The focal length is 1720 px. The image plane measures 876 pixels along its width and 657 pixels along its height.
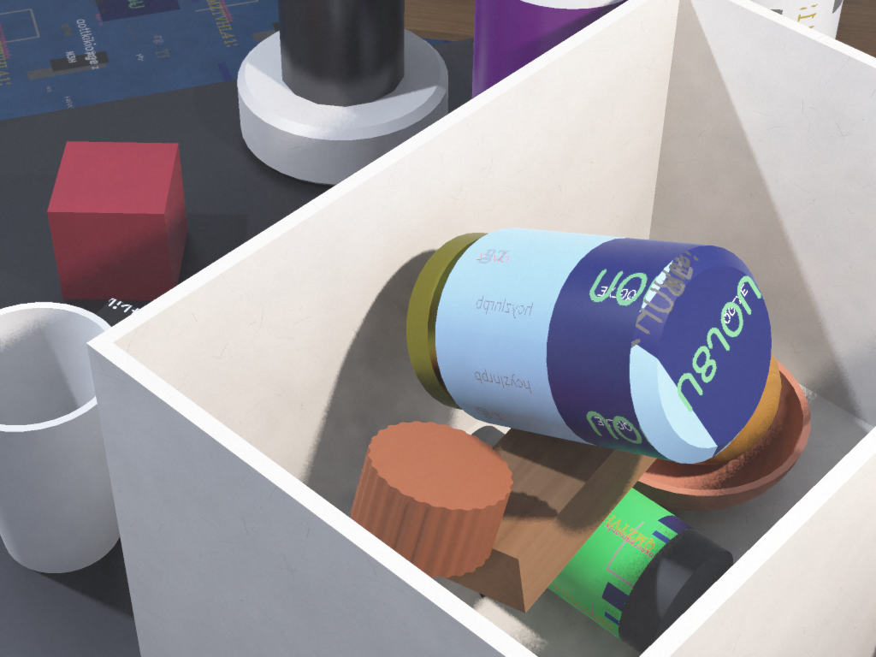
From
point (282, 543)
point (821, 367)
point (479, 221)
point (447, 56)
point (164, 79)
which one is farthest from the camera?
point (164, 79)

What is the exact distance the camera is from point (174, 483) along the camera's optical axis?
1.742 feet

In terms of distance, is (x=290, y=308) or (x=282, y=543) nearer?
(x=282, y=543)

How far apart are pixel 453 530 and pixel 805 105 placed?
9.44 inches

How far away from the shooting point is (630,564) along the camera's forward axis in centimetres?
61.5

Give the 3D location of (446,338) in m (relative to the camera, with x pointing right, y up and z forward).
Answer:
(0.003, -0.003, 0.587)

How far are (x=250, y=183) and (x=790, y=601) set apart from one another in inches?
16.95

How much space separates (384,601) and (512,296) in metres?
0.134

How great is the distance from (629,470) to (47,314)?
0.745ft

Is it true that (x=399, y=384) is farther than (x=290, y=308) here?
Yes

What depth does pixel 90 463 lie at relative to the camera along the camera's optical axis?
633 millimetres

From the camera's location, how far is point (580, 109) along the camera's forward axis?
2.198 ft

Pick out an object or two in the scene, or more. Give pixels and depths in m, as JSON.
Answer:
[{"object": "jar", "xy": [594, 339], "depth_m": 0.538}, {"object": "cap", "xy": [433, 496], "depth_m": 0.543}]

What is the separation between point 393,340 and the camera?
0.648 m

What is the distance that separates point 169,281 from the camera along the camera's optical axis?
78.3cm

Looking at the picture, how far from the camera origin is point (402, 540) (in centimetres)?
54.7

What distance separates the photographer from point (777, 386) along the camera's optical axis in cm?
68.7

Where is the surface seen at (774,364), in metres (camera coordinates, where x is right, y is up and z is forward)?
(0.135, -0.015, 0.688)
